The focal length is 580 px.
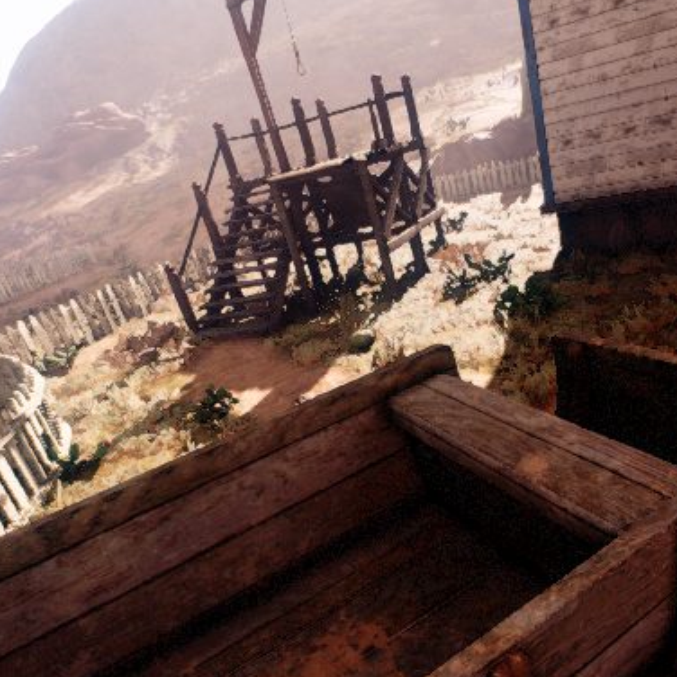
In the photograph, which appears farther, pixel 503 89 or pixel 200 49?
pixel 200 49

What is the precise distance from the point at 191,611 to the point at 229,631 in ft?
0.61

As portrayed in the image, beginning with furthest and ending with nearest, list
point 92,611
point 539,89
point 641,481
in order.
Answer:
point 539,89 > point 92,611 > point 641,481

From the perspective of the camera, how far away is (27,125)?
62.7m

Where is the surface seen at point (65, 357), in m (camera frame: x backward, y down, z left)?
(-12.16, 0.43, 5.25)

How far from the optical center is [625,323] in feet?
20.0

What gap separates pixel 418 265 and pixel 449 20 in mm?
39174

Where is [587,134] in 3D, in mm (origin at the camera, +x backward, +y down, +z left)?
(-8712, -3158, -3898)

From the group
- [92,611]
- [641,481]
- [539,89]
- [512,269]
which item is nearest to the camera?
[641,481]

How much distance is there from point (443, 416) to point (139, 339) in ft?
30.6

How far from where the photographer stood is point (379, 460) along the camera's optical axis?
8.97 feet

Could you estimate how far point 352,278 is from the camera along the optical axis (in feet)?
38.1

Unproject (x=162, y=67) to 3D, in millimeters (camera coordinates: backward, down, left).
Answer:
(-63955, -27457, 17365)

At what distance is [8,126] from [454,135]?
55700 mm

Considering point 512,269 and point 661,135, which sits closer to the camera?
point 661,135

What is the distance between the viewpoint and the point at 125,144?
2043 inches

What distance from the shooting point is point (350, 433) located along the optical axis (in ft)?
8.78

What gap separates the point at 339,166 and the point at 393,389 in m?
7.28

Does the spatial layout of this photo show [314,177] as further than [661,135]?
Yes

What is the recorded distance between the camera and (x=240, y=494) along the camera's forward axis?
8.24 ft

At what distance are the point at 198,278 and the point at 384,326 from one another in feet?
35.1

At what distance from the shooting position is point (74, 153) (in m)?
50.3

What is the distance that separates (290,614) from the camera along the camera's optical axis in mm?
2329
